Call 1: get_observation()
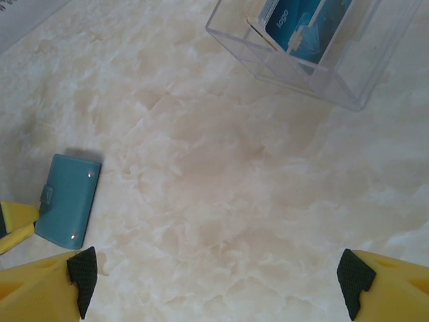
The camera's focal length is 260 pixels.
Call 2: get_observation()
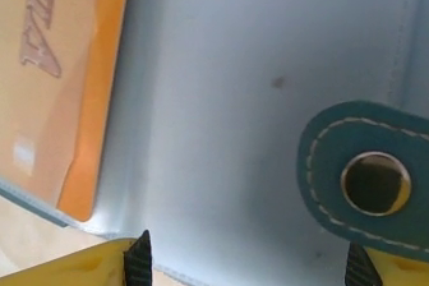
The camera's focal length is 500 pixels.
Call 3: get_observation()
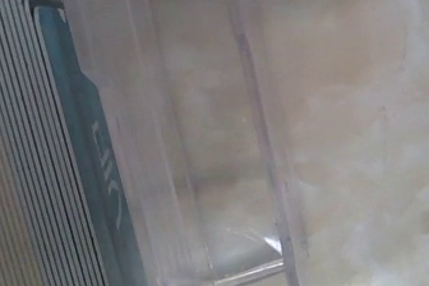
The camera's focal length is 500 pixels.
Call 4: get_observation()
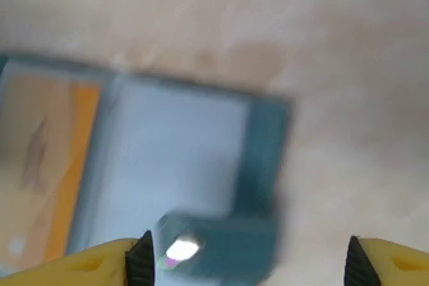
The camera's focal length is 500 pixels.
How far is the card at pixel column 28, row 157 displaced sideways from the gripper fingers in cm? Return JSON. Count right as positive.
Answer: {"right_cm": -9.8}
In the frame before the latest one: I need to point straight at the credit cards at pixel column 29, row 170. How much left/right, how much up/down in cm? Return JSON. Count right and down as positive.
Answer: {"right_cm": -3.2, "down_cm": -2.7}
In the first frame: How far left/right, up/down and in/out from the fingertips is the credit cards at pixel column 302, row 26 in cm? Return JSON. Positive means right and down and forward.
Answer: {"right_cm": 5.8, "down_cm": -7.9, "forward_cm": 12.9}
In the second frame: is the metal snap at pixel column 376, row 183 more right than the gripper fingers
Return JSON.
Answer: {"value": true}
